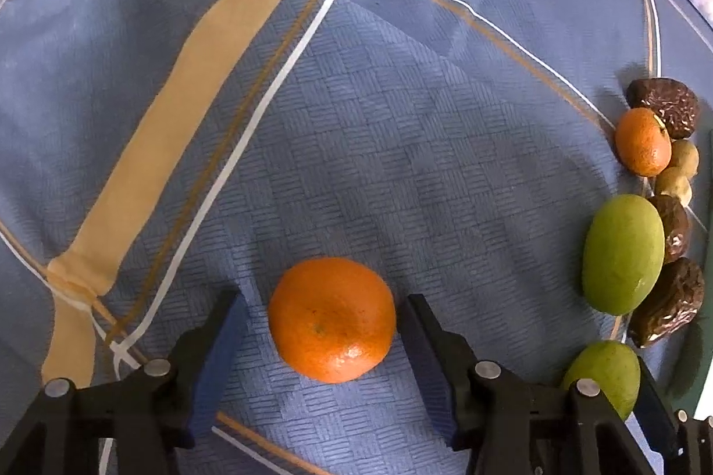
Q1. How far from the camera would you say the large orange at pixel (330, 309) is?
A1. 92 mm

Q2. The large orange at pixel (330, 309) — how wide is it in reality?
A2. 37 mm

